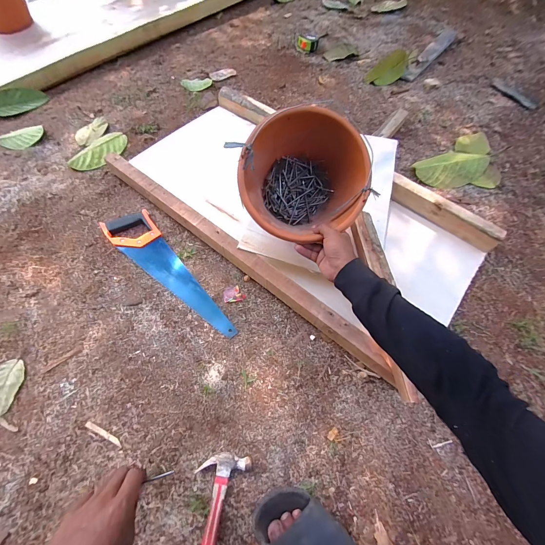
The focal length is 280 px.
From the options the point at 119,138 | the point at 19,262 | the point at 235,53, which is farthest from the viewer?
the point at 235,53

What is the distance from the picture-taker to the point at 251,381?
58.4cm

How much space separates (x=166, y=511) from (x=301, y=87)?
1.315 m

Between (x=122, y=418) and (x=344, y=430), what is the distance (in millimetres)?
442

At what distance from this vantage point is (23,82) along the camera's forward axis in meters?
1.003

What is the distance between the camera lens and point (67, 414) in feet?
1.792

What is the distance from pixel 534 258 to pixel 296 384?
0.724 m

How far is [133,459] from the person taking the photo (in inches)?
20.27

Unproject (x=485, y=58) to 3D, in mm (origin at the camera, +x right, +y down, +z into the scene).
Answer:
(892, -896, 1162)

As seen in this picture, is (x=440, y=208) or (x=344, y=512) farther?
(x=440, y=208)

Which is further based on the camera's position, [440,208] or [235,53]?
[235,53]

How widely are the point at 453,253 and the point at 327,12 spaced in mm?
1394

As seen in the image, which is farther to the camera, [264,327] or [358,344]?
[264,327]

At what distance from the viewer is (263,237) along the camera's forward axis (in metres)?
0.680

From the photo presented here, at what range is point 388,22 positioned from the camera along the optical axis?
51.49 inches

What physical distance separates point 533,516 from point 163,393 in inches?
22.09

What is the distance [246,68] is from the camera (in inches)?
44.17

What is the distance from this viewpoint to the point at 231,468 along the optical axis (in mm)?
504

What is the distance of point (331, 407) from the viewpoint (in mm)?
568

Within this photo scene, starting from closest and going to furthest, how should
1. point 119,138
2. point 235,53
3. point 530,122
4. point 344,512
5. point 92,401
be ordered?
point 344,512
point 92,401
point 119,138
point 530,122
point 235,53

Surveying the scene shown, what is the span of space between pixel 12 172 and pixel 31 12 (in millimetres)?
884

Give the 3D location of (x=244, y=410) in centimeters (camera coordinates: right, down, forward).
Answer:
(-5.6, 27.9, 56.3)

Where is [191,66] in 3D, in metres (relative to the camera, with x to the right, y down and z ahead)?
(-0.331, -0.839, 1.130)
